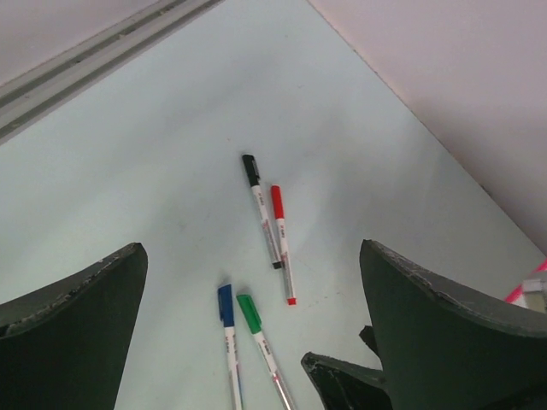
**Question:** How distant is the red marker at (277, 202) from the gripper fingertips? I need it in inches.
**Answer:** 11.5 in

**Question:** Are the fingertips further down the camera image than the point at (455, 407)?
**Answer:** No

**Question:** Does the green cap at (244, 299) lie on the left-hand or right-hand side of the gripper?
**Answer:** Left

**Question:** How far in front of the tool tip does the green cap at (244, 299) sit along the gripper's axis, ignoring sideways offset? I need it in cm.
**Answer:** 9.0 cm

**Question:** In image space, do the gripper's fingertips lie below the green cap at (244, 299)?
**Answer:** No

